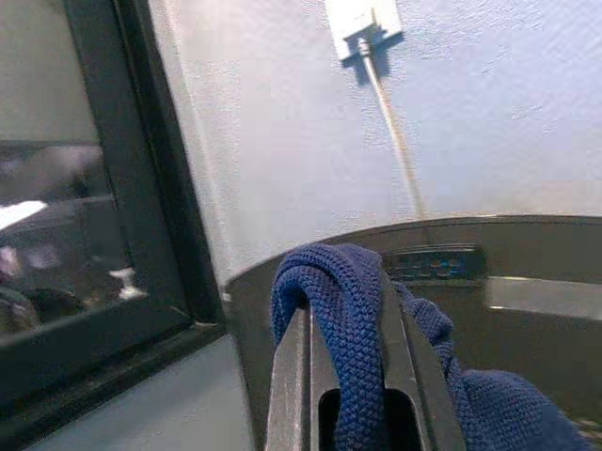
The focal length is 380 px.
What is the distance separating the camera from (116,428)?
0.46m

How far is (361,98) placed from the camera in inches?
17.78

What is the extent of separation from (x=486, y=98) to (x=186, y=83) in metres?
0.44

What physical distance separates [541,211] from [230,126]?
16.54 inches

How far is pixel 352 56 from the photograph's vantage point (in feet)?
1.47

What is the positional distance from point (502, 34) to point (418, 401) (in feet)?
1.32

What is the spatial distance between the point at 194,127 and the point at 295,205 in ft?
0.74

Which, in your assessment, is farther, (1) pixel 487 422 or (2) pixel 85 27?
(2) pixel 85 27

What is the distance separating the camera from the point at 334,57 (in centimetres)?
46.2

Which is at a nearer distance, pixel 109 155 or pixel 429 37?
pixel 429 37

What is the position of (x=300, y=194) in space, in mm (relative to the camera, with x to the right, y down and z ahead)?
(0, -35, 524)

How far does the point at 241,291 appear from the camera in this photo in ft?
1.40

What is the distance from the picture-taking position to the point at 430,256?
0.29 m

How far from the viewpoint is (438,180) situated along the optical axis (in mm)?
416

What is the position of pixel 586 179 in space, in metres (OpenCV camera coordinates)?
(0.261, -0.036, 0.345)

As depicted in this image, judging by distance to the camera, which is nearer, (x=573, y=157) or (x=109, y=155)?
(x=573, y=157)

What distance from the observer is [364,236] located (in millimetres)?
337

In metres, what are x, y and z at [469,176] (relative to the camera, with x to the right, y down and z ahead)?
(0.178, -0.046, 0.398)

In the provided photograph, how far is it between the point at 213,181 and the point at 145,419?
34.3cm

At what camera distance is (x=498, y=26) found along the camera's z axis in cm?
36.4

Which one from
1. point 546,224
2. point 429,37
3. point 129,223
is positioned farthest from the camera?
point 129,223

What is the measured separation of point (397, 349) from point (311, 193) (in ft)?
1.46

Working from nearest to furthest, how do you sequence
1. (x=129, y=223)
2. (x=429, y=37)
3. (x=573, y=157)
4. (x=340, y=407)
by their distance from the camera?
(x=340, y=407)
(x=573, y=157)
(x=429, y=37)
(x=129, y=223)
